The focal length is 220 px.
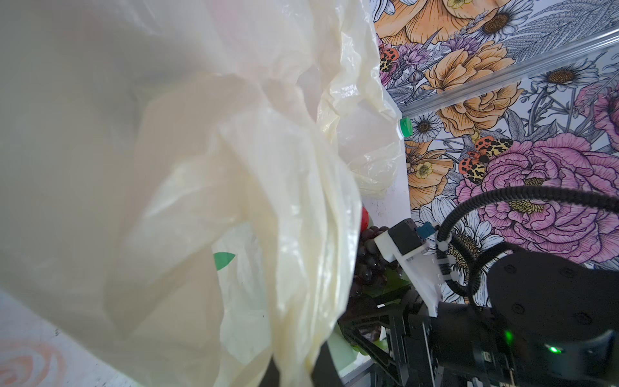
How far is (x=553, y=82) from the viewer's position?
0.641m

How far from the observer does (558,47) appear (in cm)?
62.2

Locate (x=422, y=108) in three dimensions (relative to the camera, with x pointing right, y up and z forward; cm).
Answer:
(48.6, 29.1, 86.8)

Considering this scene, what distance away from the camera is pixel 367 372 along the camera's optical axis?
0.403 m

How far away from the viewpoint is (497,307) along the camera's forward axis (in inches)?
5.92

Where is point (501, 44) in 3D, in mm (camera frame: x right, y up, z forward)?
(578, 383, 626)

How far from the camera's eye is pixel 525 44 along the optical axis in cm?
62.0

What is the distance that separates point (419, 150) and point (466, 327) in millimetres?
771

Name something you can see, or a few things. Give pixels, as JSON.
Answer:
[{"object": "bag", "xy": [200, 168]}]

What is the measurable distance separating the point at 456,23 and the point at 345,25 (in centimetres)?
58.8

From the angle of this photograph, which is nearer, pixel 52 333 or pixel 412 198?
pixel 52 333

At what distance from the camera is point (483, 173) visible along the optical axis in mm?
705

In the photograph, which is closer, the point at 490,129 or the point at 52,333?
the point at 52,333

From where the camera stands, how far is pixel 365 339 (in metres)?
0.260

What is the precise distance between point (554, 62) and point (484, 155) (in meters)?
0.294

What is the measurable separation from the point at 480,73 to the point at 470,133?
0.184 meters

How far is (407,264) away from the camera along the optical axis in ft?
0.774

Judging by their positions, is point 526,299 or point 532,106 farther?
point 532,106
